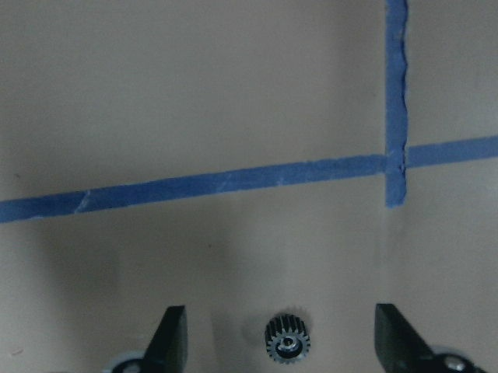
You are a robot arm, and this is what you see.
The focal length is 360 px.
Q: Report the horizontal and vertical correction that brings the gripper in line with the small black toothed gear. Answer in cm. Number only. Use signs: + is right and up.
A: (0.4, -1.4)
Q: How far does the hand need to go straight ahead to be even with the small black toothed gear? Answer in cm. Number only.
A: 1.2
